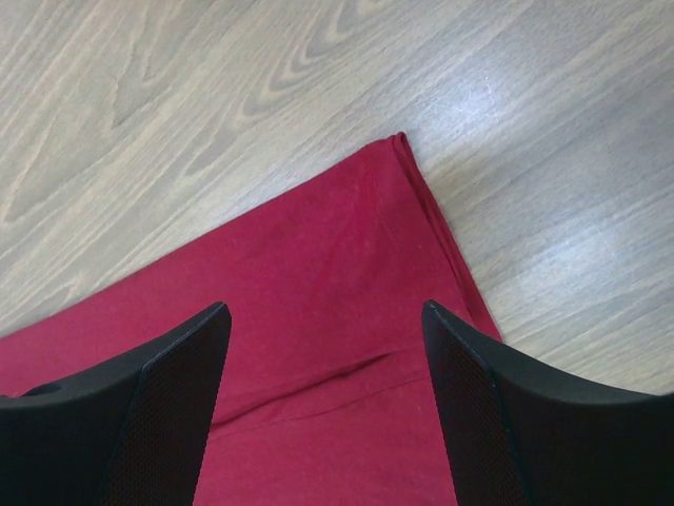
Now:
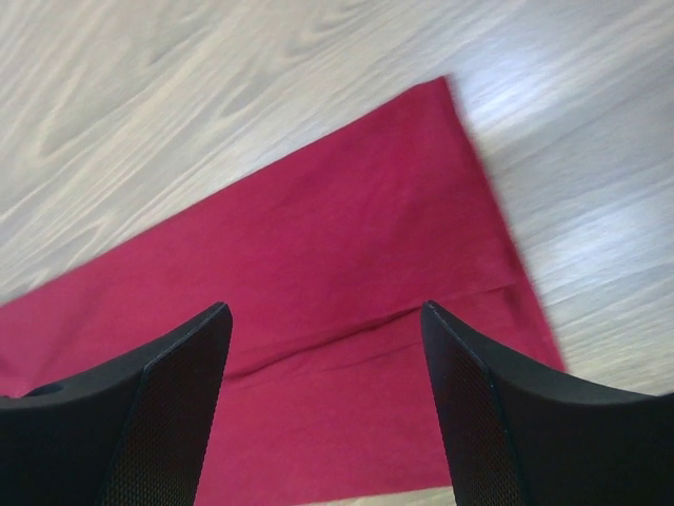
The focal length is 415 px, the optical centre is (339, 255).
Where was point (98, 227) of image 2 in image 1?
[70, 287]
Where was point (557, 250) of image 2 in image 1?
[522, 286]
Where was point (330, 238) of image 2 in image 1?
[301, 288]
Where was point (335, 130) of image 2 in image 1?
[299, 182]
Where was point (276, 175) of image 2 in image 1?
[244, 228]
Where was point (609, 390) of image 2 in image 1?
on the gripper
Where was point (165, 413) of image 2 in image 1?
on the gripper
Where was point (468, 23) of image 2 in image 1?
[417, 77]
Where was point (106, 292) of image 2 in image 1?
[82, 352]
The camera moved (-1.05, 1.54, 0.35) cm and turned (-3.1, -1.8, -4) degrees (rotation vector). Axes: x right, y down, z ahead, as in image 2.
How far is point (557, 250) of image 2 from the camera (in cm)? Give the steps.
In image 1: (522, 286)
Lens distortion: small
Without the rotation = (522, 286) rotated by (3.1, 1.8, 4) degrees = (535, 277)
Parallax in y = 277 − 250 = 27 px
Pixels from centre = 277 − 255 = 22 px
Depth = (focal length × move down − pixels from centre × move ahead) ÷ parallax = (415 × 1.54 − 22 × 0.35) ÷ 27 = (639.1 − 7.7) ÷ 27 = 631.4 ÷ 27 = 23.4 cm
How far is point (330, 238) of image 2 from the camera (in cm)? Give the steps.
In image 1: (301, 288)
Lens distortion: small
Without the rotation = (301, 288) rotated by (3.1, 1.8, 4) degrees = (313, 263)
Parallax in y = 263 − 238 = 25 px
Pixels from centre = 263 − 255 = 8 px
Depth = (focal length × move down − pixels from centre × move ahead) ÷ parallax = (415 × 1.54 − 8 × 0.35) ÷ 25 = (639.1 − 2.8) ÷ 25 = 636.3 ÷ 25 = 25.5 cm
